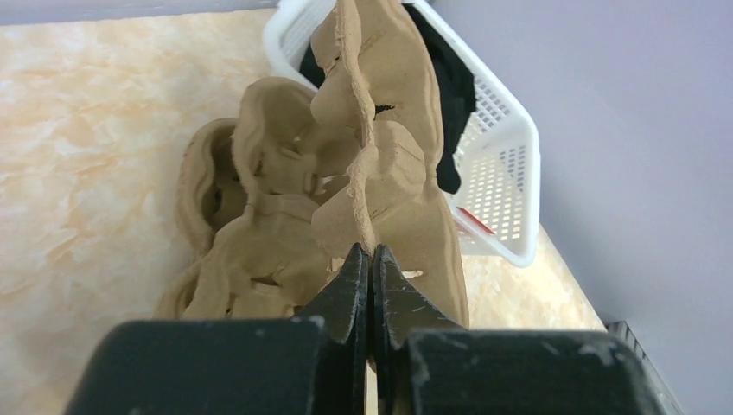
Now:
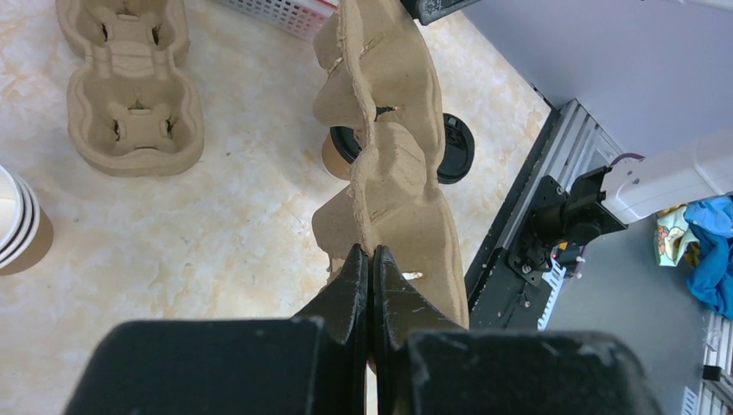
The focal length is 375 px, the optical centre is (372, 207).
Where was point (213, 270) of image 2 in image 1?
out of view
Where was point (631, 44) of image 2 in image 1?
[699, 291]
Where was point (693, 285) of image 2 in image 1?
out of view
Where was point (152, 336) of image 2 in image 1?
on the gripper
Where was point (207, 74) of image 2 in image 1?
hidden
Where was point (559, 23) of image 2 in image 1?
[626, 250]
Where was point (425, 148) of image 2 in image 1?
moved
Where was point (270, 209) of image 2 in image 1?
out of view
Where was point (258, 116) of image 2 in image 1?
hidden
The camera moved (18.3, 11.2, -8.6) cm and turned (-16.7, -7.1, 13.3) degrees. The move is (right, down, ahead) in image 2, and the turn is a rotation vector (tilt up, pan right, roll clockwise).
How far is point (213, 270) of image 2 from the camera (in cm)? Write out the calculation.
In image 1: out of view, so can't triangulate
Estimated depth ≈ 40.1 cm
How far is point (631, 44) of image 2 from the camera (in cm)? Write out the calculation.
In image 1: (699, 291)
Lens distortion: small
Without the rotation = (699, 291) rotated by (16.7, 7.1, -13.3) degrees = (793, 91)
Parallax in x = 793 - 631 = 162 px
Pixels from centre = 793 - 372 = 421 px
Depth = (focal length * move right - pixels from centre * move ahead) / parallax = (375 * 18.3 - 421 * (-8.6)) / 162 = (6862.5 - (-3620.6)) / 162 = 10483.1 / 162 = 64.7 cm
